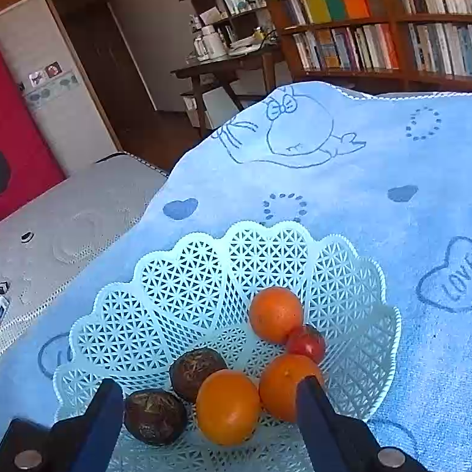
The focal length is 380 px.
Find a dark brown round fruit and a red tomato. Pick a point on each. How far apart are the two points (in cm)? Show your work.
Dark brown round fruit: at (197, 364), depth ≈ 24.0 cm
Red tomato: at (306, 342), depth ≈ 22.7 cm
Offset across the image ≈ 6.9 cm
Depth offset = 24.0 − 22.7 = 1.3 cm
Total distance = √(offset across the image² + depth offset²) = √(6.9² + 1.3²) = 7.0 cm
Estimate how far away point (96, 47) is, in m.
4.605
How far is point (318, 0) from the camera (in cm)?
140.9
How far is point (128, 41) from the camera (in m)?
4.683
